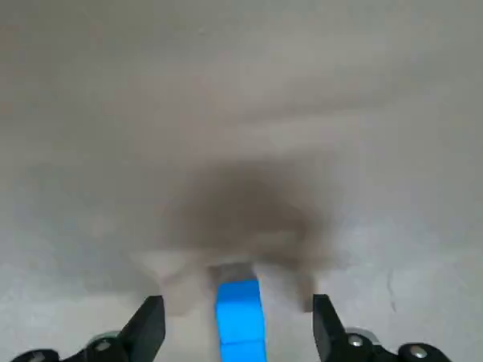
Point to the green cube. I'd need a view that shows the green cube, and this one doesn't.
